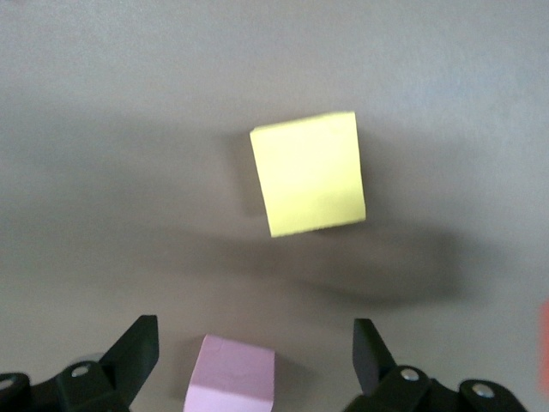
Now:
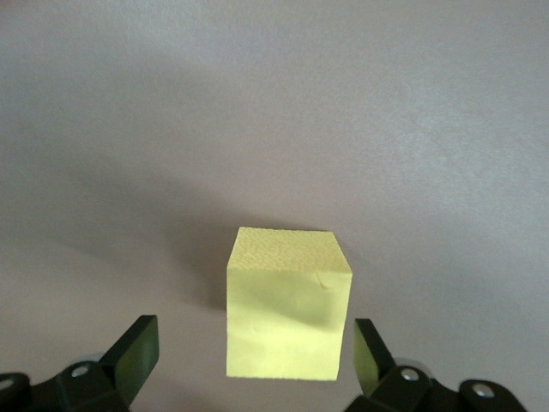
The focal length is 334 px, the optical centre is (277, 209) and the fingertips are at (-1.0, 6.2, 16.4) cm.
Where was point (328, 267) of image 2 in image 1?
[335, 116]
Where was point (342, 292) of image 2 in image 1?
[350, 130]
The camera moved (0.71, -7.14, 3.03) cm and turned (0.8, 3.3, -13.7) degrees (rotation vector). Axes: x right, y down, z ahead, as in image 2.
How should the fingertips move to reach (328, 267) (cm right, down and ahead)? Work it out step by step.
Match in image 1: (335, 116)
Lens distortion: small
Without the rotation = (335, 116) rotated by (-0.8, -3.3, 13.7) degrees = (335, 136)
Parallax in y = 136 - 267 = -131 px
Pixels from centre = 136 - 209 = -73 px
Depth = (focal length × move down - pixels from centre × move ahead) / parallax = (334 × (-7.14) - (-73) × 3.03) / (-131) = (-2384.76 - (-221.19)) / (-131) = -2163.57 / (-131) = 16.5 cm
Right of the camera = (x - centre x) × depth / focal length = (328 - 277) × 16.5 / 334 = 2.5 cm
Down from the camera = (y - centre y) × depth / focal length = (267 - 209) × 16.5 / 334 = 2.9 cm
From the fingertips = (right, down, depth) - fingertips = (2.5, 2.9, 16.5) - (-1.0, 6.2, 16.4) = (3.5, -3.3, 0.1) cm
Between the fingers? no
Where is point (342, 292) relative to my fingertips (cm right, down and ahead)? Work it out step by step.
Match in image 1: (350, 130)
Lens distortion: small
Without the rotation = (350, 130) rotated by (-0.8, -3.3, 13.7) degrees = (346, 153)
Parallax in y = 153 - 292 = -139 px
Pixels from centre = 153 - 209 = -56 px
Depth = (focal length × move down - pixels from centre × move ahead) / parallax = (334 × (-7.14) - (-56) × 3.03) / (-139) = (-2384.76 - (-169.68)) / (-139) = -2215.08 / (-139) = 15.9 cm
Right of the camera = (x - centre x) × depth / focal length = (342 - 277) × 15.9 / 334 = 3.1 cm
Down from the camera = (y - centre y) × depth / focal length = (292 - 209) × 15.9 / 334 = 4.0 cm
From the fingertips = (right, down, depth) - fingertips = (3.1, 4.0, 15.9) - (-1.0, 6.2, 16.4) = (4.1, -2.2, -0.5) cm
Between the fingers? no
